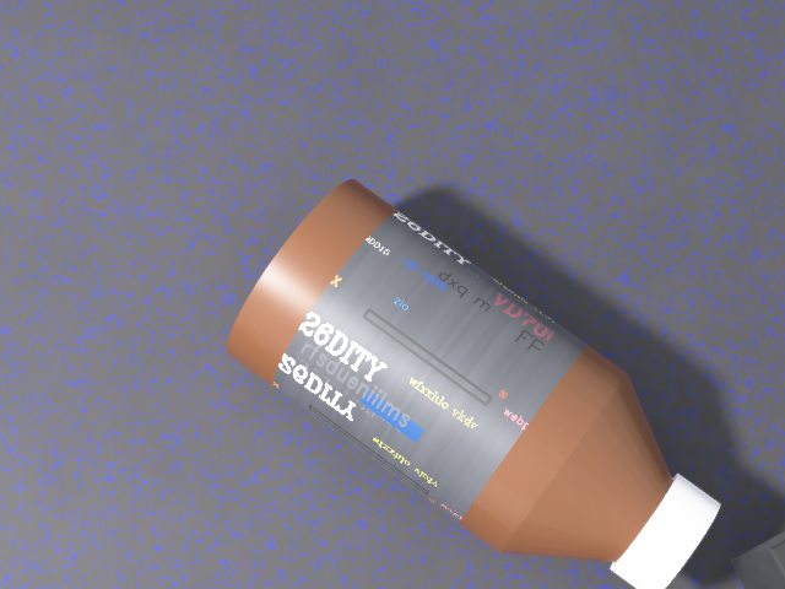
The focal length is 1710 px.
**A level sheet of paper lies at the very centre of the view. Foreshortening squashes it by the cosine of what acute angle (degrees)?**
12°.

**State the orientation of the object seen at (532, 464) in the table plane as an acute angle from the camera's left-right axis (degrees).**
36°.

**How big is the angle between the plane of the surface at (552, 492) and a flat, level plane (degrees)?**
38°.

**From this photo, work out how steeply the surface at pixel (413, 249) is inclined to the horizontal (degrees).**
41°.

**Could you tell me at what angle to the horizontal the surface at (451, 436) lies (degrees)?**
31°.

